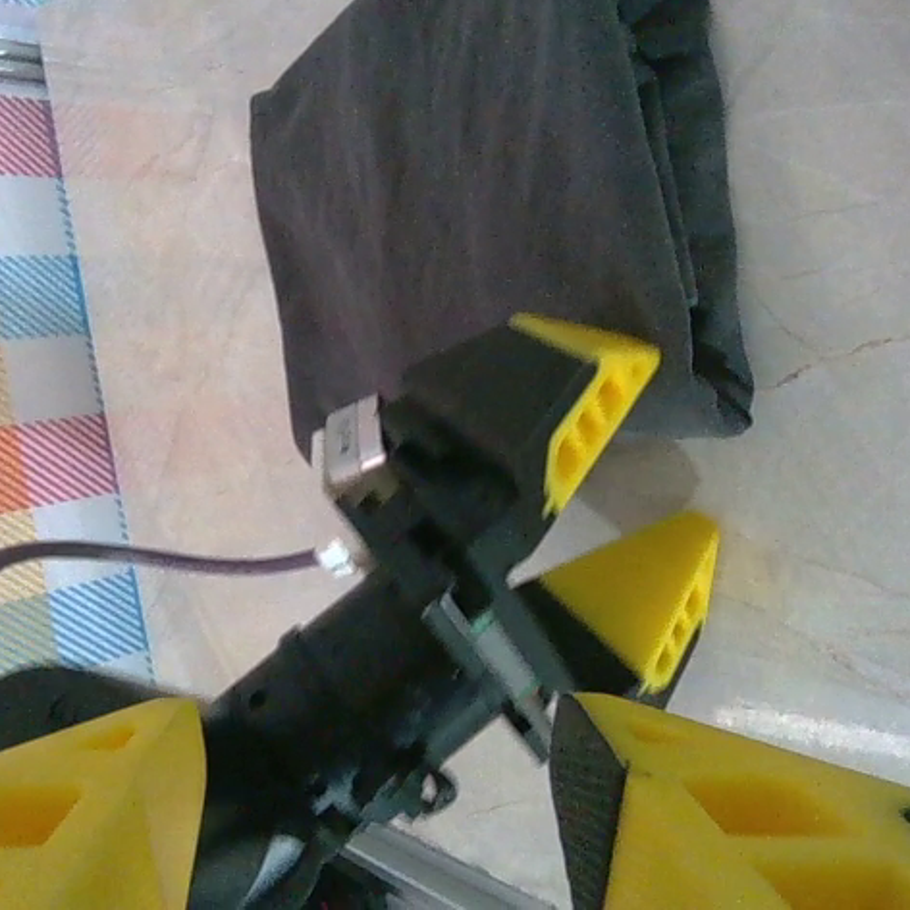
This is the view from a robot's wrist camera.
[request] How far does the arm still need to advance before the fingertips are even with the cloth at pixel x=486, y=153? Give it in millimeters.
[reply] 242mm
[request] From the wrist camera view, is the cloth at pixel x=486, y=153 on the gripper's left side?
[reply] no
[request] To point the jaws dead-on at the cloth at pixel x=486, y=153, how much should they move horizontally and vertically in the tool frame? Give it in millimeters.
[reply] right 44mm, up 47mm
